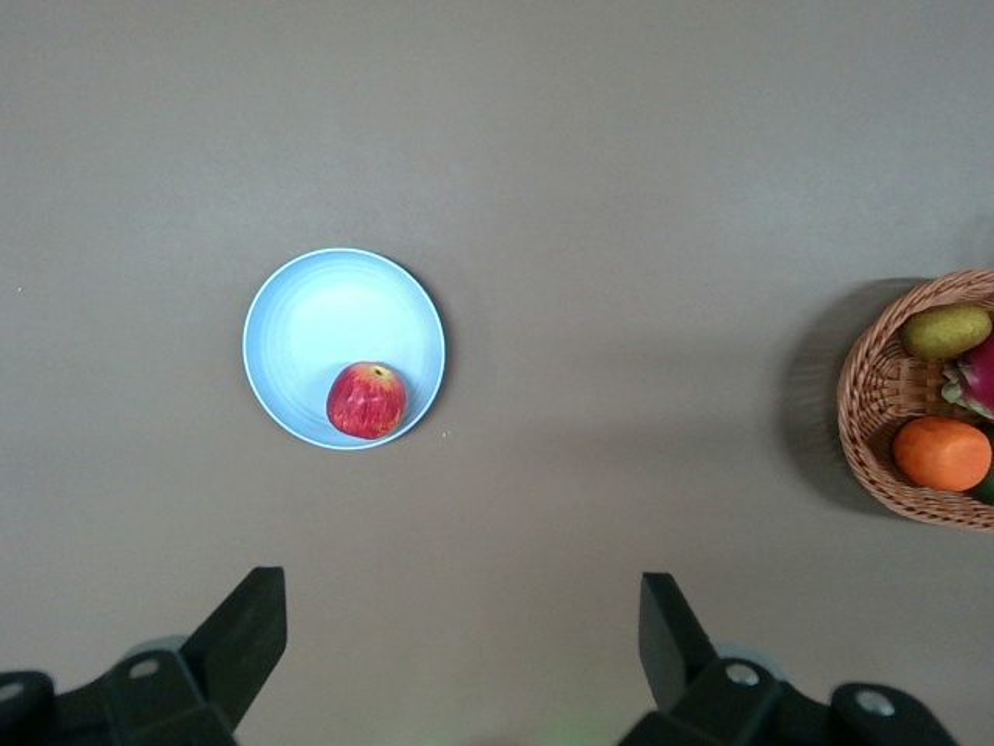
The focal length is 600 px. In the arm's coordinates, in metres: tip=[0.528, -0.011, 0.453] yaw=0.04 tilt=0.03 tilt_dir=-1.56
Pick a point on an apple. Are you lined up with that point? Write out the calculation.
Apple: at (367, 401)
Spot straight below the gripper: (492, 386)
Error right in the picture ≈ -0.115 m
Error up in the picture ≈ -0.003 m
Picture right, in the arm's axes = (cos(yaw), sin(yaw)) = (cos(0.04), sin(0.04)) = (0.999, 0.040)
Picture up, in the arm's axes = (-sin(yaw), cos(yaw)) = (-0.040, 0.999)
Move = error right × picture right + error up × picture up = -0.115 × (0.999, 0.040) + (-0.003) × (-0.040, 0.999) = (-0.115, -0.008) m
Goal = tip + move = (0.528, -0.011) + (-0.115, -0.008) = (0.413, -0.019) m
Length of the move = √((-0.115)² + (-0.008)²) = 0.115 m
Lined up (within 0.02 m)? 0.115 ≥ 0.02, so no
